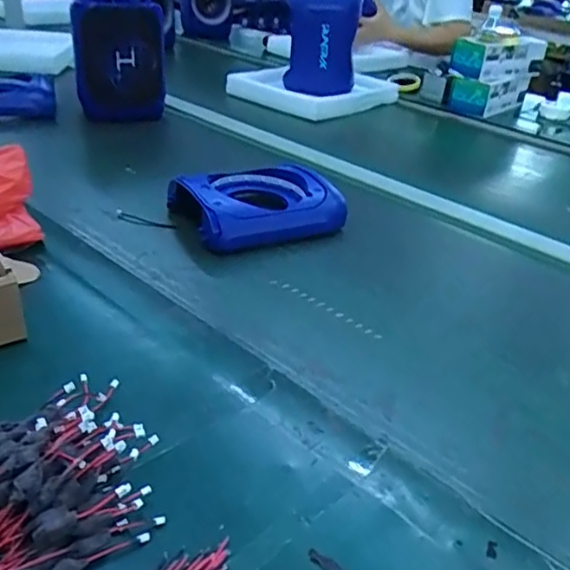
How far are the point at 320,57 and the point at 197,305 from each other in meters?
0.758

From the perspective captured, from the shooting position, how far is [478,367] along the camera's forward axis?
653mm

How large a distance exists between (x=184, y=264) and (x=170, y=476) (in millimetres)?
352

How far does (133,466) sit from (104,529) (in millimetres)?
62

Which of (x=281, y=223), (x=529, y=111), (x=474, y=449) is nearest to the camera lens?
(x=474, y=449)

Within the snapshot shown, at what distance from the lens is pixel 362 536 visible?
43.7 centimetres

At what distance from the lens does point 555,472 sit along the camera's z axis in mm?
520

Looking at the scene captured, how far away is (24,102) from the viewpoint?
1031mm

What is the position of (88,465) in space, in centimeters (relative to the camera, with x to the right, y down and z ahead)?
(-13.7, 12.6, 42.3)

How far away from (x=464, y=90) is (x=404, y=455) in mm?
1001

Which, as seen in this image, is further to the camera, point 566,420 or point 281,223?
point 281,223

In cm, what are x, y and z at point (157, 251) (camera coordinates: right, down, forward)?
(-16.6, -4.3, 78.6)

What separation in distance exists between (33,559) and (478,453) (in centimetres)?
36.4

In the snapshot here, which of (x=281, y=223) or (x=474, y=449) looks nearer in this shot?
(x=474, y=449)

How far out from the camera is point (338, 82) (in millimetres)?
1298

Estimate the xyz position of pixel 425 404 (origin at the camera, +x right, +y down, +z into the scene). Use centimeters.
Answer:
(13.5, 11.4, 58.0)

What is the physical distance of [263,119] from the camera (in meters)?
1.268

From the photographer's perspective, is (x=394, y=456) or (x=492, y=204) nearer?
(x=394, y=456)

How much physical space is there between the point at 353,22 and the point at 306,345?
848mm

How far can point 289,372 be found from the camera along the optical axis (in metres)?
0.598

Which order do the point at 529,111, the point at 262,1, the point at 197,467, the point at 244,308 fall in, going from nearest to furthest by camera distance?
the point at 197,467, the point at 244,308, the point at 529,111, the point at 262,1

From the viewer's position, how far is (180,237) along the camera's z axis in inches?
31.77

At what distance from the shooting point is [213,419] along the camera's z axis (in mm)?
518
